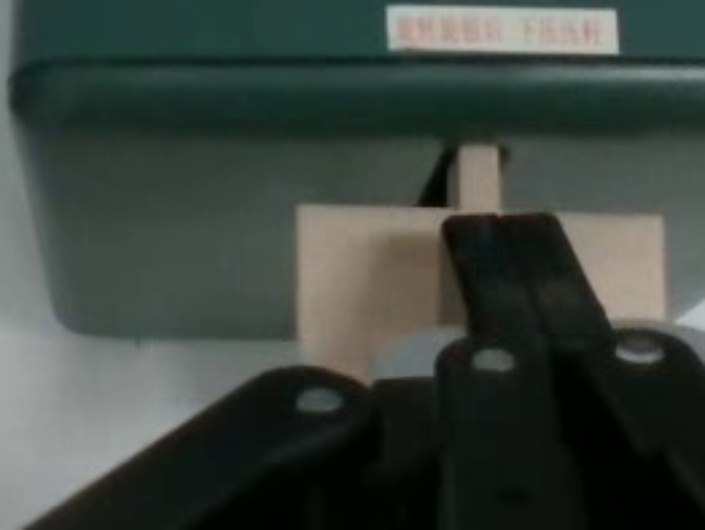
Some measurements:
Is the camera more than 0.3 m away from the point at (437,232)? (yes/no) no
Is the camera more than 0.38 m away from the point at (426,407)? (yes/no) no
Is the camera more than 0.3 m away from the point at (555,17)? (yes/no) no
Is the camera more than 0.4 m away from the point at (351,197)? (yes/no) no
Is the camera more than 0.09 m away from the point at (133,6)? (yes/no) yes
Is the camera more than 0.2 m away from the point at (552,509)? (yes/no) no
